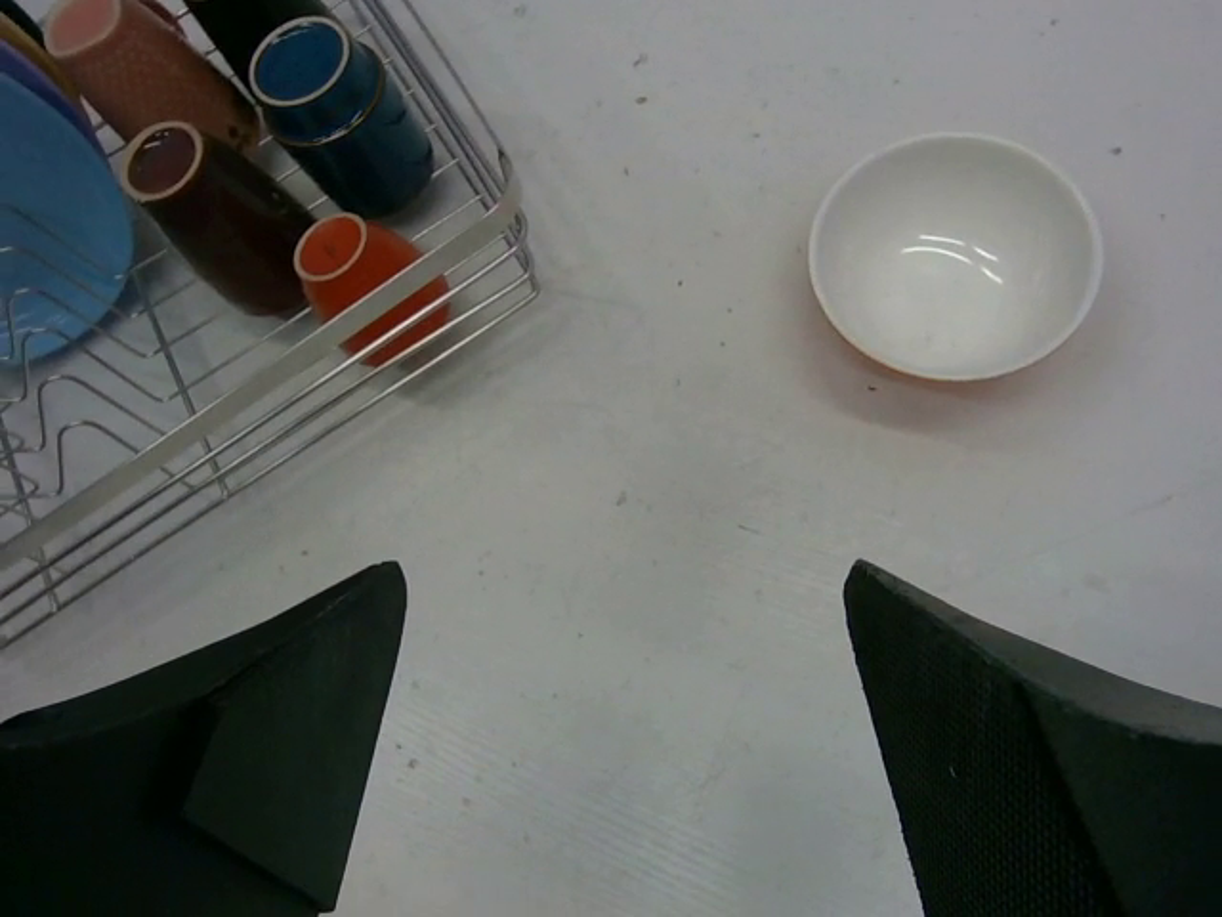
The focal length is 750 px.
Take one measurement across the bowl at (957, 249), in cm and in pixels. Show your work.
Actual size: about 11.5 cm
Edge pixels: (810, 256), (1102, 256)
Apparent size = 1102 - 810 = 292 px
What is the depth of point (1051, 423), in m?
0.339
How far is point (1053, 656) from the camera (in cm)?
9.6
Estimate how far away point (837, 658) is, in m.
0.331
